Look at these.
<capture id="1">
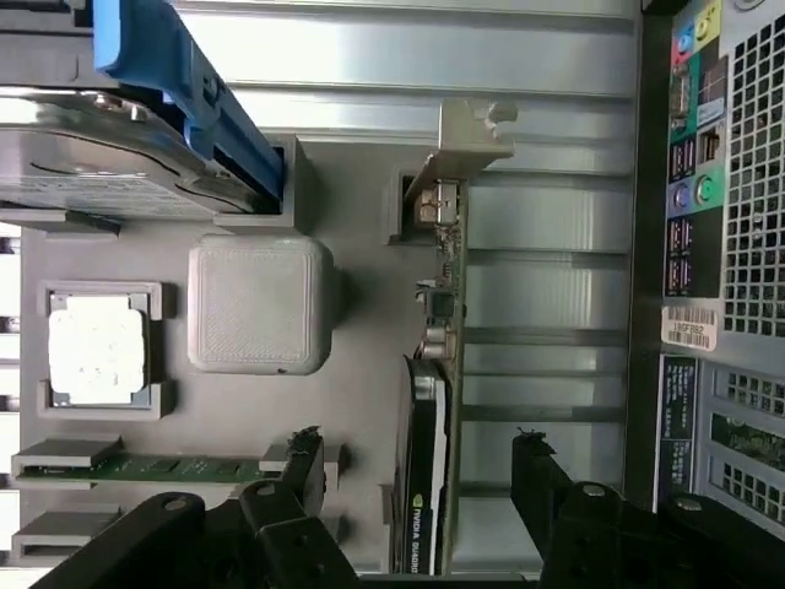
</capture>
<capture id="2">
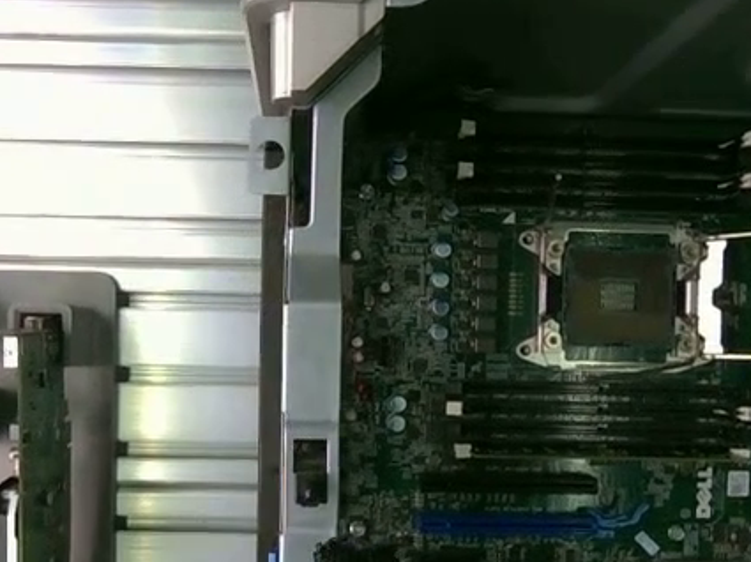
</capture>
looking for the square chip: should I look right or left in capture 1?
left
